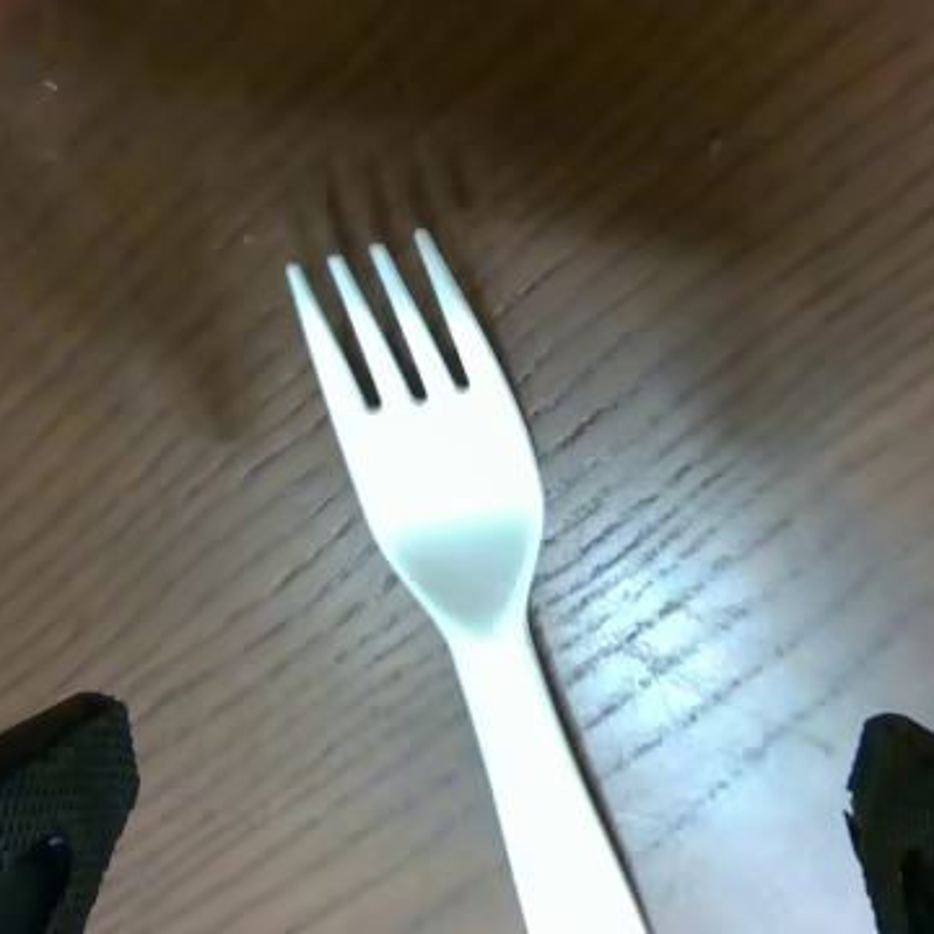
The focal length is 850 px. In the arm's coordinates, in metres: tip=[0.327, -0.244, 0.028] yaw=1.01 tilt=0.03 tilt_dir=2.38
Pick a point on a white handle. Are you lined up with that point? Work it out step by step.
White handle: at (564, 867)
Going straight down, the gripper lands at: (484, 608)
Offset right in the image ~ 0.015 m
Offset up in the image ~ -0.056 m
Image right, in the arm's axes = (cos(yaw), sin(yaw)) = (cos(1.01), sin(1.01)) = (0.532, 0.847)
Image up, in the arm's axes = (-sin(yaw), cos(yaw)) = (-0.847, 0.532)
Move = offset right * image right + offset up * image up = 0.015 * (0.532, 0.847) + (-0.056) * (-0.847, 0.532) = (0.055, -0.017) m
Target = tip + move = (0.327, -0.244) + (0.055, -0.017) = (0.382, -0.261) m
Length of the move = sqrt(0.055**2 + (-0.017)**2) = 0.058 m
Lined up (within 0.02 m)? 0.058 >= 0.02, so no
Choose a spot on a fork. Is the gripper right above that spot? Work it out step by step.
Fork: at (437, 450)
Going straight down, the gripper lands at: (484, 608)
Offset right in the image ~ -0.007 m
Offset up in the image ~ 0.025 m
Image right, in the arm's axes = (cos(yaw), sin(yaw)) = (cos(1.01), sin(1.01)) = (0.532, 0.847)
Image up, in the arm's axes = (-sin(yaw), cos(yaw)) = (-0.847, 0.532)
Move = offset right * image right + offset up * image up = -0.007 * (0.532, 0.847) + 0.025 * (-0.847, 0.532) = (-0.025, 0.007) m
Target = tip + move = (0.327, -0.244) + (-0.025, 0.007) = (0.302, -0.237) m
Length of the move = sqrt((-0.025)**2 + 0.007**2) = 0.026 m
Lined up (within 0.02 m)? 0.026 >= 0.02, so no
